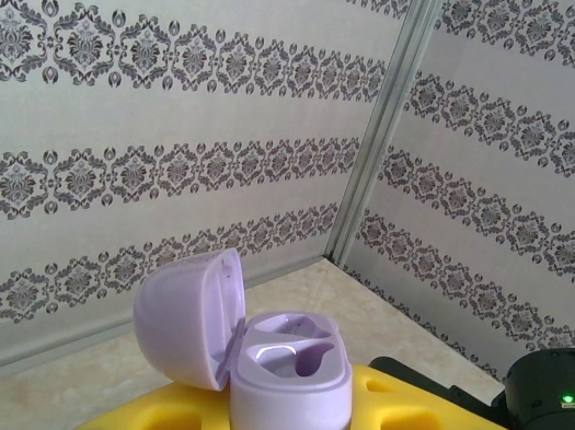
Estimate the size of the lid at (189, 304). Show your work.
True size: about 2.1 cm
Edge pixels: (189, 257), (189, 384)
Size in pixels = 384 - 257 = 127 px
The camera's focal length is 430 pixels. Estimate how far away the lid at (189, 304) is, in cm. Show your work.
Depth = focal length * true size / size in pixels = 430 * 2.1 / 127 = 7.1 cm
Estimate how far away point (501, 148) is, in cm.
65.7
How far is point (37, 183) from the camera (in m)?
0.42
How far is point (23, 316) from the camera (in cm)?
47.9
